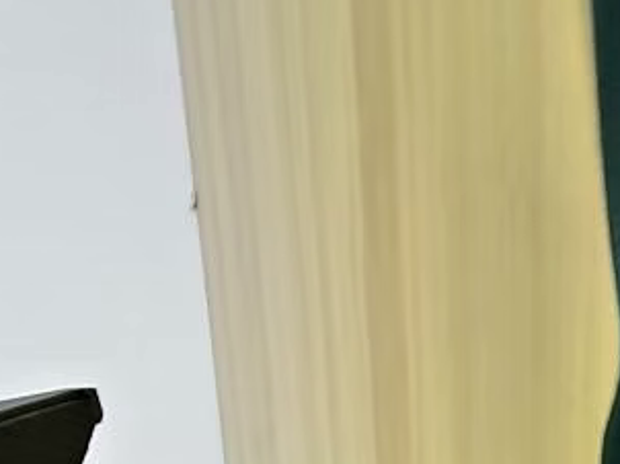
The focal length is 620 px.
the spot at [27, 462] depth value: 78 millimeters
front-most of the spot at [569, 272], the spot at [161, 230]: The spot at [569, 272]
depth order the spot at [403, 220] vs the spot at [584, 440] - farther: The spot at [403, 220]
